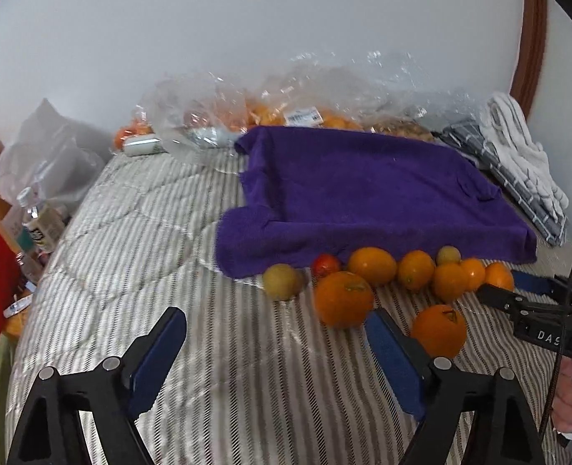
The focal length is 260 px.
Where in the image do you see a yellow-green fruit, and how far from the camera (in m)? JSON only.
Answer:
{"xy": [281, 281], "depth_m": 0.173}

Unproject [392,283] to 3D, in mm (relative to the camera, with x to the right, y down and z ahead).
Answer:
(89, 42, 199)

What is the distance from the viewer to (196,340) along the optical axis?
0.508ft

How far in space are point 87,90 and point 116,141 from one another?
182mm

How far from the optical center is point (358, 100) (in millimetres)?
393

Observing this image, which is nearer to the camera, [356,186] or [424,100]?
[356,186]

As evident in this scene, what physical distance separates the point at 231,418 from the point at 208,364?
0.128 ft

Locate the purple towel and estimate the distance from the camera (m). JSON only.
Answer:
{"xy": [364, 194], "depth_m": 0.281}

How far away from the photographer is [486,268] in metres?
0.186

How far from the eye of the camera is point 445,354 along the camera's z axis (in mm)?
128

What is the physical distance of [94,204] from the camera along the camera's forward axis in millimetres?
254

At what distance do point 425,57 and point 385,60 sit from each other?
144 millimetres

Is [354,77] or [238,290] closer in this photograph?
[238,290]

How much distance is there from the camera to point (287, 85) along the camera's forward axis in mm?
386

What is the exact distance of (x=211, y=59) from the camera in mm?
370

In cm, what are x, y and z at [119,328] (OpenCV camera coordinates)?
(-12.4, 7.1, 15.2)

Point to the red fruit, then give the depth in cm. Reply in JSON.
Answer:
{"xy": [325, 265], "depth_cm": 18.6}

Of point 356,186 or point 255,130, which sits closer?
point 356,186

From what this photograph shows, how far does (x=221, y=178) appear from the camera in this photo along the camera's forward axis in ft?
0.972

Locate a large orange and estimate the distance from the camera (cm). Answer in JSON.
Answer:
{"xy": [343, 298], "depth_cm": 15.5}

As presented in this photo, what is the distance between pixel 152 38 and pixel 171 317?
0.483 m
